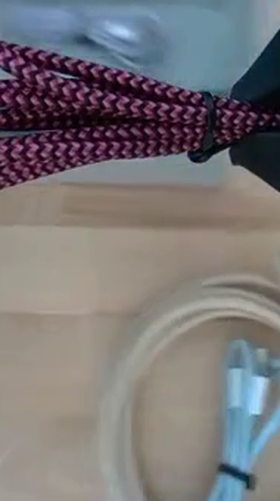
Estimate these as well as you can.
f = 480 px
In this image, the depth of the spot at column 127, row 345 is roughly 24.9 centimeters.
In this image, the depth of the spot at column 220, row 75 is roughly 27.8 centimeters.
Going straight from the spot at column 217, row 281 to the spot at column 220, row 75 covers 12.6 centimeters.
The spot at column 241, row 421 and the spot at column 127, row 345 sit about 6.4 centimeters from each other.
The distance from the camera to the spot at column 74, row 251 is 26.6 centimeters.
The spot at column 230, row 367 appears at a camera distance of 23.5 centimeters.
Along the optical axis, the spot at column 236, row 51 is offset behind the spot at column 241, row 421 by 5.3 centimeters.
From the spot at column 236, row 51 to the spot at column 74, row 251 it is 15.5 centimeters.
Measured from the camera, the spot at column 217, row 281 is 24.5 centimeters away.
